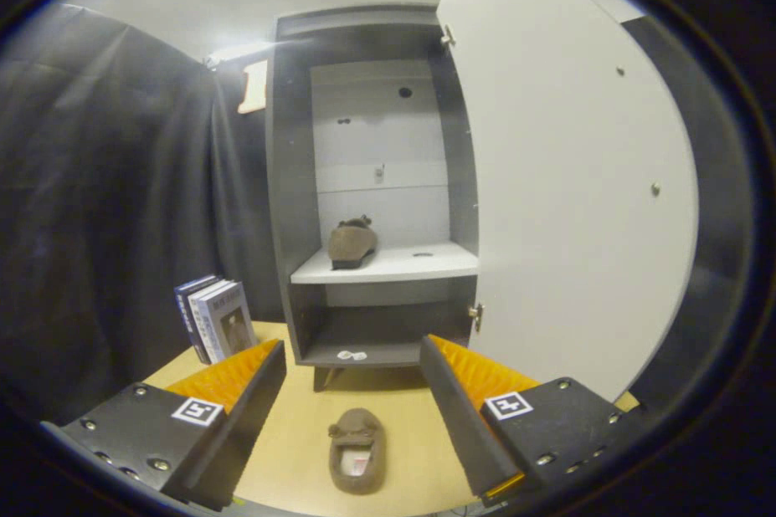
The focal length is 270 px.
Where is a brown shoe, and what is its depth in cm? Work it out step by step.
Position in the image: (352, 238)
Opposite edges: (328, 250), (376, 237)
Apparent size = sqrt((376 - 328)**2 + (250 - 237)**2) = 50 px
Real size ~ 9.4 cm
Depth = focal length * real size / apparent size = 270 * 9.4 / 50 = 50.8 cm
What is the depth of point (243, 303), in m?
0.707
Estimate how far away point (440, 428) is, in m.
0.408
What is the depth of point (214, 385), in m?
0.084
